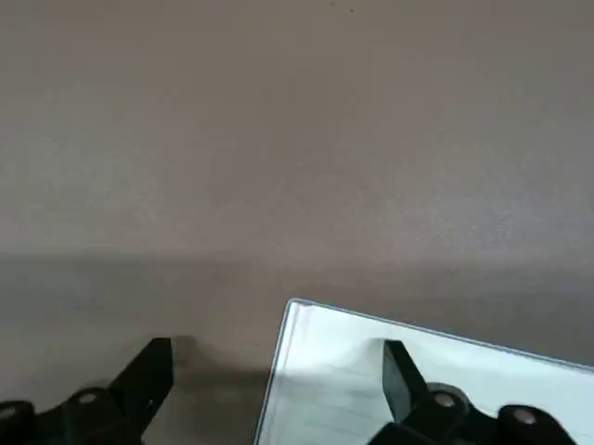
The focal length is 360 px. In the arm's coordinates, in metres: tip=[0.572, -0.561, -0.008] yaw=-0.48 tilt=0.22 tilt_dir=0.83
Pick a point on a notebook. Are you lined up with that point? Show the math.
Notebook: pixel (325, 396)
Spot straight below the gripper: (279, 344)
Offset right in the image ≈ 0.019 m
Offset up in the image ≈ -0.018 m
Image right, in the arm's axes = (cos(yaw), sin(yaw)) = (cos(-0.48), sin(-0.48)) = (0.887, -0.462)
Image up, in the arm's axes = (-sin(yaw), cos(yaw)) = (0.462, 0.887)
Move = offset right × image right + offset up × image up = 0.019 × (0.887, -0.462) + (-0.018) × (0.462, 0.887) = (0.009, -0.025) m
Target = tip + move = (0.572, -0.561) + (0.009, -0.025) = (0.581, -0.586) m
Distance to move = √(0.009² + (-0.025)²) = 0.027 m
Lined up (within 0.02 m)? 0.027 ≥ 0.02, so no
